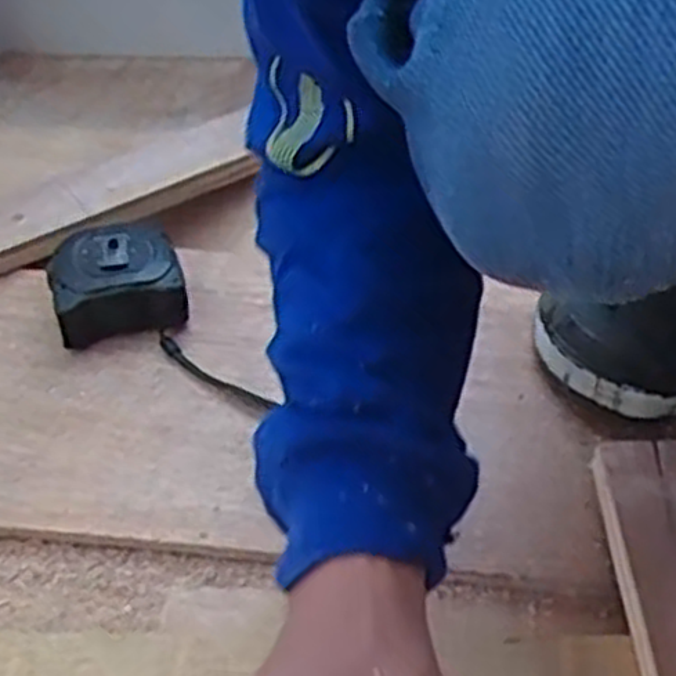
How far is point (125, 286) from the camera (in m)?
0.622
